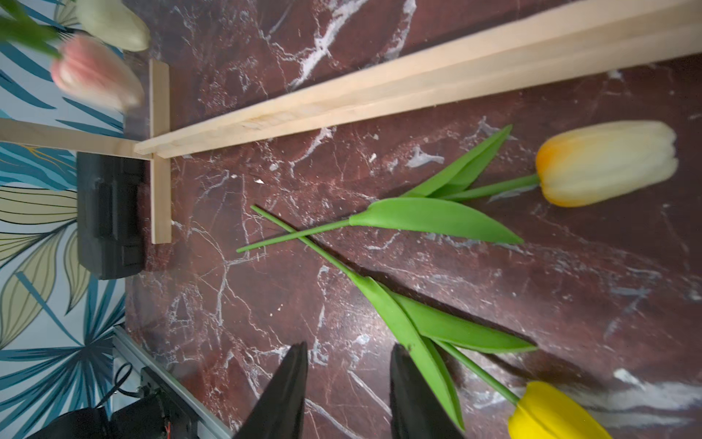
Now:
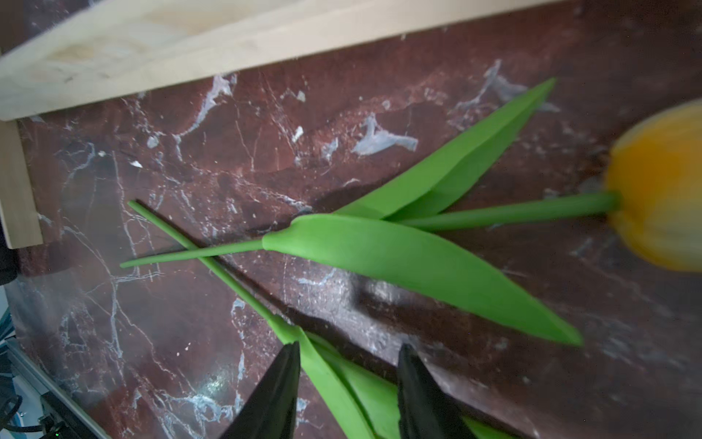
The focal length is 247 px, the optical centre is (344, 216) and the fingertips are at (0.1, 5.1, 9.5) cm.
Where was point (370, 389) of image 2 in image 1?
[417, 308]
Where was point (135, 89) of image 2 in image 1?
[271, 135]
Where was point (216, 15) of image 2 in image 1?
[344, 102]
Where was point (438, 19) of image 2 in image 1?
[454, 98]
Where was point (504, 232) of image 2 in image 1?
[495, 204]
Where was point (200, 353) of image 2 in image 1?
[289, 311]
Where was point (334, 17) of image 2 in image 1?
[400, 99]
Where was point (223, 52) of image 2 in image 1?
[336, 116]
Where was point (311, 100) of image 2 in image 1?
[381, 139]
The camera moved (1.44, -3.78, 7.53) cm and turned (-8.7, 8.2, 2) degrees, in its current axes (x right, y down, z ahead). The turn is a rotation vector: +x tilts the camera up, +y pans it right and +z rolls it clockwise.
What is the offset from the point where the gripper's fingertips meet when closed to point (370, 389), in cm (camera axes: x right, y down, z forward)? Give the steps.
Same point in image 1: (417, 308)
Lens distortion: small
With the camera's turn undone = (417, 308) rotated by (8.7, -8.2, -2) degrees = (380, 263)
Parallax in y = 263 - 389 = -126 px
Pixels from centre = 263 - 216 = 47 px
Depth = (focal length × move down - pixels from centre × move ahead) / parallax = (247 × (-3.78) - 47 × 7.53) / (-126) = (-933.66 - 353.91) / (-126) = -1287.57 / (-126) = 10.2 cm
Right of the camera ≈ 1.1 cm
Down from the camera ≈ 6.7 cm
Offset = (right, down, depth) - fingertips = (1.1, 6.7, 10.2) - (0.1, 5.1, 9.5) = (1.0, 1.6, 0.7) cm
Is that point where the fingertips would close? maybe
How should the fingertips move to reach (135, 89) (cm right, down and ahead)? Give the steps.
Same point in image 1: (271, 135)
Lens distortion: small
With the camera's turn undone = (271, 135) rotated by (8.7, -8.2, -2) degrees = (220, 88)
Parallax in x = 220 - 135 = 85 px
Pixels from centre = 220 - 344 = -124 px
Depth = (focal length × move right - pixels from centre × move ahead) / parallax = (247 × 1.44 - (-124) × 7.53) / 85 = (355.68 - (-933.72)) / 85 = 1289.4 / 85 = 15.2 cm
Right of the camera ≈ -12.9 cm
Down from the camera ≈ -7.3 cm
Offset = (right, down, depth) - fingertips = (-12.9, -7.3, 15.2) - (0.1, 5.1, 9.5) = (-13.0, -12.4, 5.7) cm
Is that point where the fingertips would close? no
